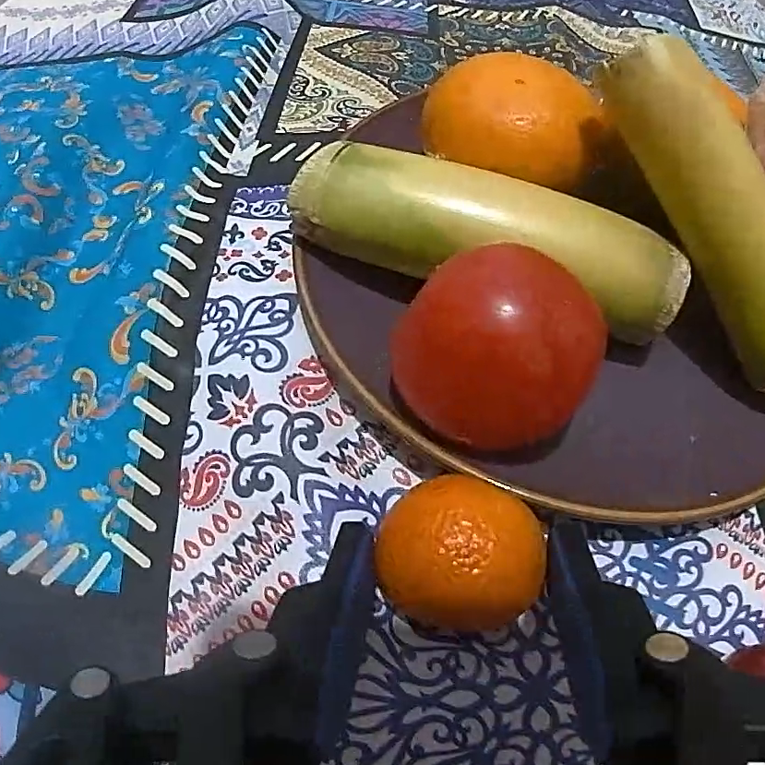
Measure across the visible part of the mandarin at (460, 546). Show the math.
Real size ≈ 3.3 cm
Opposite edges: (460, 474), (460, 630)
Size in pixels = 630 - 474 = 156 px
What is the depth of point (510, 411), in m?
0.120
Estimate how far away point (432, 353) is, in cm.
11.8
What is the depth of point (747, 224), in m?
0.139
